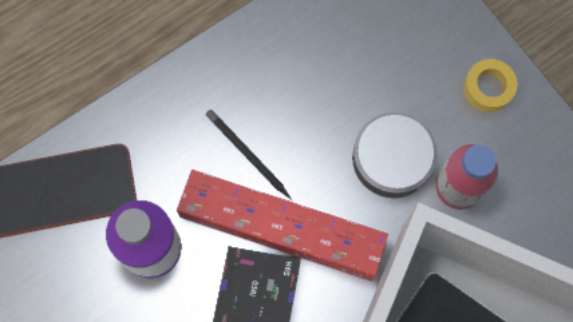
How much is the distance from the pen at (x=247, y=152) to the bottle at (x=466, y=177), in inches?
~9.1 inches
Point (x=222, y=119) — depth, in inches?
Approximately 40.8 inches.
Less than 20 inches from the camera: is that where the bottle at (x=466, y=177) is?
nope
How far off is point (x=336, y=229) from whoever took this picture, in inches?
It's 38.0 inches away.
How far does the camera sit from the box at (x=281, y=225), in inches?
Roughly 38.1 inches from the viewpoint.
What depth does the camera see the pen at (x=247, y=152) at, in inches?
It's roughly 40.1 inches from the lens.
